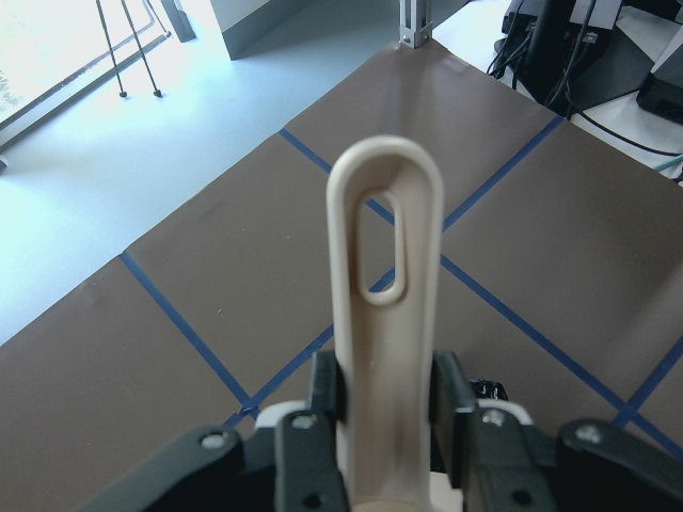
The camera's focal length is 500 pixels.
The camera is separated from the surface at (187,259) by 0.545 meters.
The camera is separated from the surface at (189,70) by 1.814 meters.
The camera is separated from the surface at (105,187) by 1.612 meters.
